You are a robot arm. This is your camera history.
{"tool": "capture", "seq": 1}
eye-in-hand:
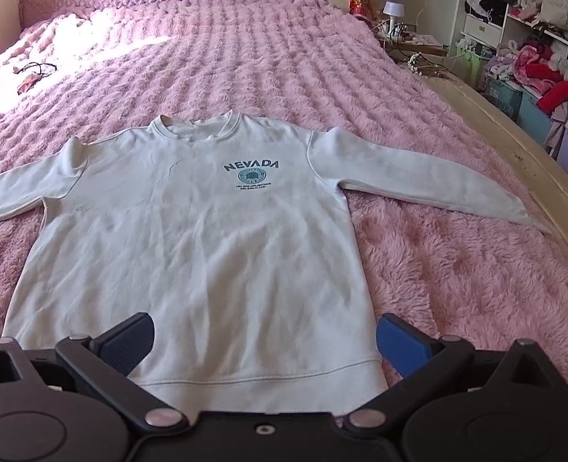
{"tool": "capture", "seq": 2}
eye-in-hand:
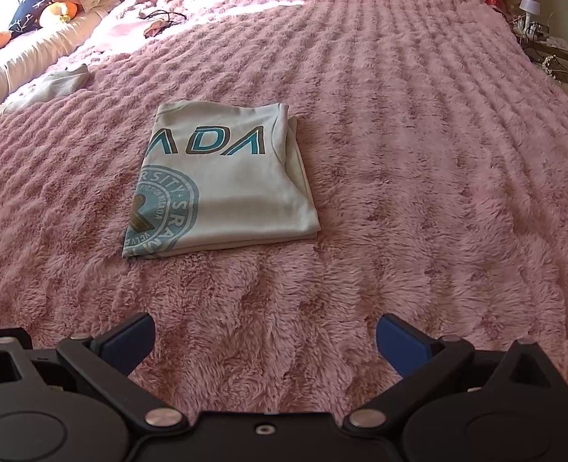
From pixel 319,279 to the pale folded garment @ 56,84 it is 988 millimetres.
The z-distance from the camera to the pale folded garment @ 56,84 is 814 millimetres.
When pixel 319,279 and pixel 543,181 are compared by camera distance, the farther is pixel 543,181.
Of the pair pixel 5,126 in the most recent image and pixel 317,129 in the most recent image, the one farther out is pixel 5,126 in the most recent image.
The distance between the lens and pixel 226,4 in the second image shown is 1370 millimetres.
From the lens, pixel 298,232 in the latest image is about 411 millimetres away.
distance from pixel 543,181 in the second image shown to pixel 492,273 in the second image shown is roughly 229 millimetres
